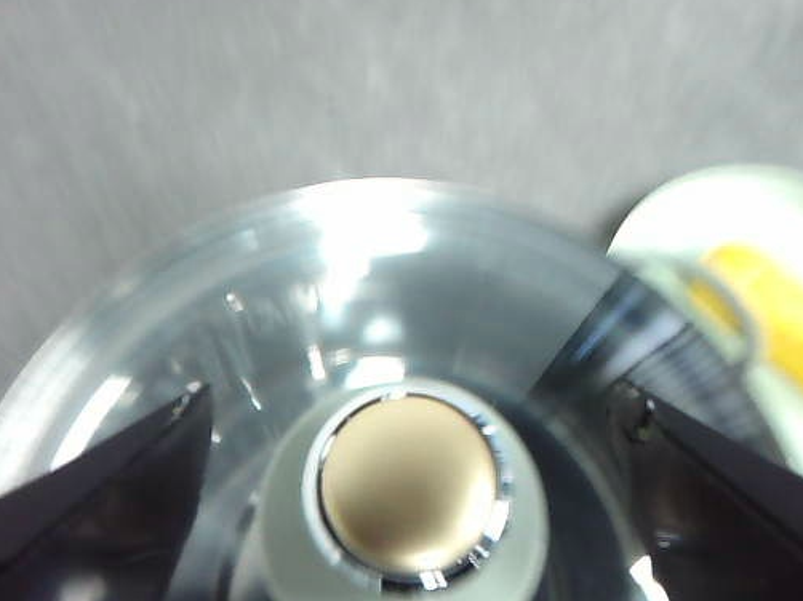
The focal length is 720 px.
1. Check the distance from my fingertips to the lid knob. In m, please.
Roughly 0.033 metres.
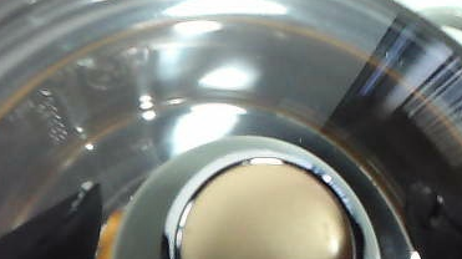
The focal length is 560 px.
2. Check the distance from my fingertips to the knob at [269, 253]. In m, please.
Roughly 0.014 metres.
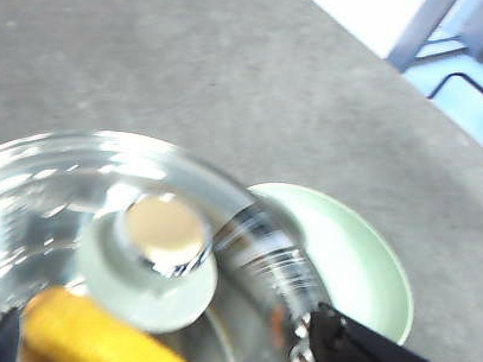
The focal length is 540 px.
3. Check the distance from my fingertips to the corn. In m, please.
Roughly 0.113 metres.
